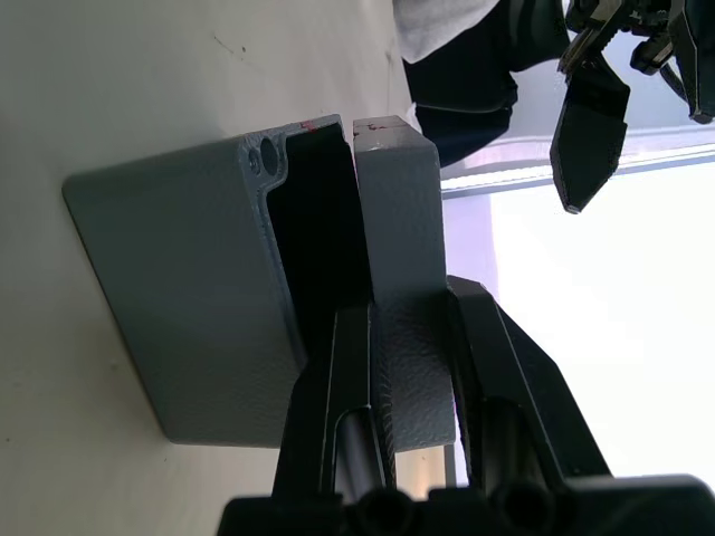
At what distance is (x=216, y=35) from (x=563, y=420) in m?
0.147

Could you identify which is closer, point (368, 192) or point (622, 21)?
point (368, 192)

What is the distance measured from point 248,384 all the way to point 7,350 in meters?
0.044

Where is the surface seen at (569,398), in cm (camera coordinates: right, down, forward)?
(3.1, 1.9, 6.3)

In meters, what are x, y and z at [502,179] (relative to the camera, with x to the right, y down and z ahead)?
(0.343, -0.207, 1.045)

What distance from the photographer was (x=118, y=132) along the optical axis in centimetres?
9.6

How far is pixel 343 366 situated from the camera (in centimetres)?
7.5

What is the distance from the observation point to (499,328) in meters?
0.075

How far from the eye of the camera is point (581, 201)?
0.625 ft

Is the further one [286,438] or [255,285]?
[255,285]

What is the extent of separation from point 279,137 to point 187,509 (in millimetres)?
95

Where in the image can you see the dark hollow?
[317, 222]

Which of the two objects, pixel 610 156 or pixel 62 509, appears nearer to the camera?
pixel 62 509

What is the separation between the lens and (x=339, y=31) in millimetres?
316

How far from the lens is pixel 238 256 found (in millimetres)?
85

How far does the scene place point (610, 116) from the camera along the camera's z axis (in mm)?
203

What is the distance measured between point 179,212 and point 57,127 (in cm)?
2.8

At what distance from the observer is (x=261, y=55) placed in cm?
17.9
